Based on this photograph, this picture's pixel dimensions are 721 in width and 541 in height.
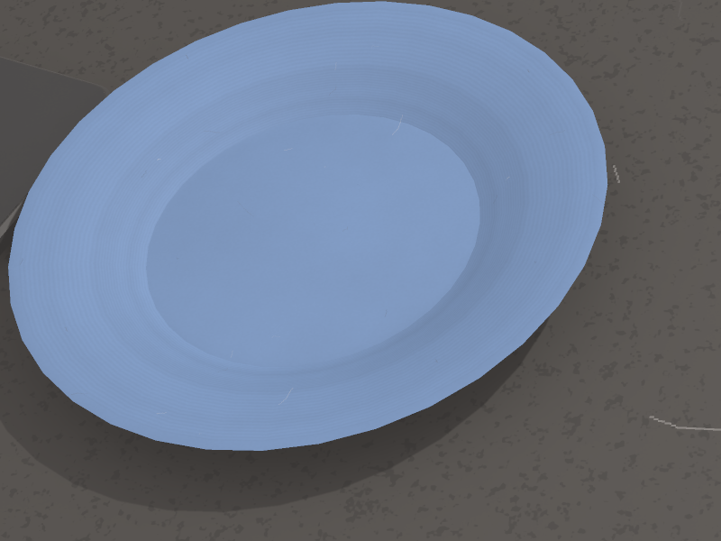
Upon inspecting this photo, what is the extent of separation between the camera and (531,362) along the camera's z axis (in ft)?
2.075

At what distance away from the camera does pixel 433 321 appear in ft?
2.104

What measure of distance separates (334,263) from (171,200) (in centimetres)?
6.2

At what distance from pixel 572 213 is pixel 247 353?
99mm

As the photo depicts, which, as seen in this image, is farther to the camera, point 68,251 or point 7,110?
point 7,110

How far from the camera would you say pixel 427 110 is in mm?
699

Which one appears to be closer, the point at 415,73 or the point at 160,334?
the point at 160,334

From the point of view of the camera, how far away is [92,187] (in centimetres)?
70.0

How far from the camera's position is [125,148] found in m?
0.709

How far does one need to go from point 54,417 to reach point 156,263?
57 millimetres

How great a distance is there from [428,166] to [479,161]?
0.63 inches

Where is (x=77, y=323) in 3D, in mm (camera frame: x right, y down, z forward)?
(-80, 15, 662)

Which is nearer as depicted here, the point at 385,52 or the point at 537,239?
the point at 537,239

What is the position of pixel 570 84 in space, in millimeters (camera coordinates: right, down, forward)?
(61, -54, 680)

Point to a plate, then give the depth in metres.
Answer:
[307,225], 0.681 metres

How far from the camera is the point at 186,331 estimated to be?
0.663 meters

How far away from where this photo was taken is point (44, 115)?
73.3 cm

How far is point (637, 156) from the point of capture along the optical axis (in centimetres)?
67.7
